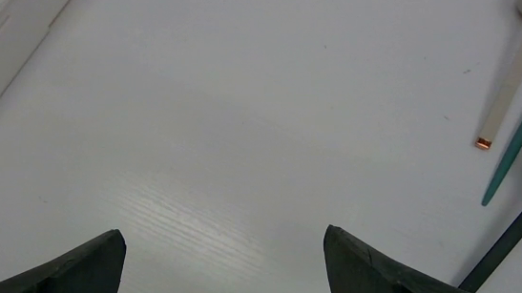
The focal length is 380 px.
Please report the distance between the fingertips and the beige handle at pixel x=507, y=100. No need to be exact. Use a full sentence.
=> Right now, the beige handle at pixel x=507, y=100 is 295 mm from the gripper tips.
